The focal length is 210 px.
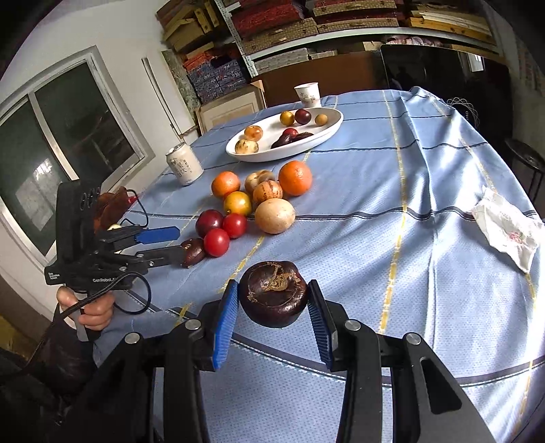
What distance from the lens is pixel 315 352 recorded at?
0.130m

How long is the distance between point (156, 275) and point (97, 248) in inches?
3.64

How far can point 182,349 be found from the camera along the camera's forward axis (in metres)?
0.061

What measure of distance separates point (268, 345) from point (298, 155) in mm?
311

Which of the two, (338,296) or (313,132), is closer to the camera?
(338,296)

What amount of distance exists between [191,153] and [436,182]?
0.462m

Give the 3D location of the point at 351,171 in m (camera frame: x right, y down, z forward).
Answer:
(0.111, -0.087, 0.276)

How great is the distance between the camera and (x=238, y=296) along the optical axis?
11.4cm

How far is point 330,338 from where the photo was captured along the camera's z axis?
71 millimetres

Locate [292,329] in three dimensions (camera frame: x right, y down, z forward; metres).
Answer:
(0.014, 0.074, 0.149)

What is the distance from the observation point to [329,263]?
177 millimetres

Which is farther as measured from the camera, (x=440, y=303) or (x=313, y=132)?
(x=313, y=132)

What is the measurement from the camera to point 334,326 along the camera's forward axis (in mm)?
75

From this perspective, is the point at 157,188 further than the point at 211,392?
Yes

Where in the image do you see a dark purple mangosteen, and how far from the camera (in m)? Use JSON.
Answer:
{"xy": [273, 294], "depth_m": 0.108}

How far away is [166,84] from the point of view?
4.055ft

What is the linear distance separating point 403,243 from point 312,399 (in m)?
0.152

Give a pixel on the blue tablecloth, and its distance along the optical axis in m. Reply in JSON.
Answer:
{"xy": [426, 204], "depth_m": 0.182}

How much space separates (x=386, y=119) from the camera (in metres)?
0.369
